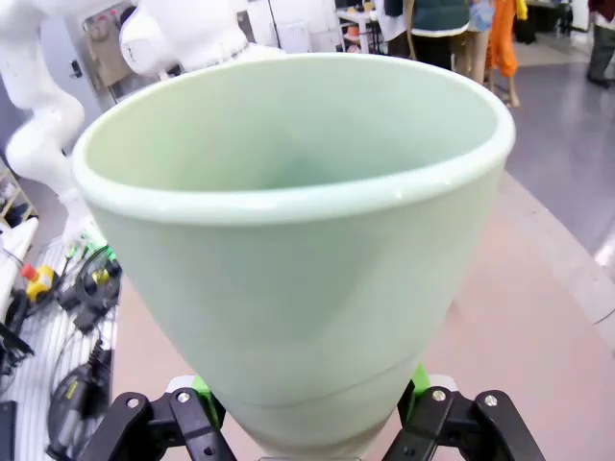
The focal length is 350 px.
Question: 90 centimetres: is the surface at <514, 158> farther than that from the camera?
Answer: yes

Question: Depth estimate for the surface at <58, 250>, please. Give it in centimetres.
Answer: 87.1 centimetres

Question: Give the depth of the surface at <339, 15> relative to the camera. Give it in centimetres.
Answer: 272.9 centimetres

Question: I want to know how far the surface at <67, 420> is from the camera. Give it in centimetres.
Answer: 44.8 centimetres

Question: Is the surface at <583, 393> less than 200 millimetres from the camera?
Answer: no

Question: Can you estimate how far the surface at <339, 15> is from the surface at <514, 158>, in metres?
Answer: 2.041 metres

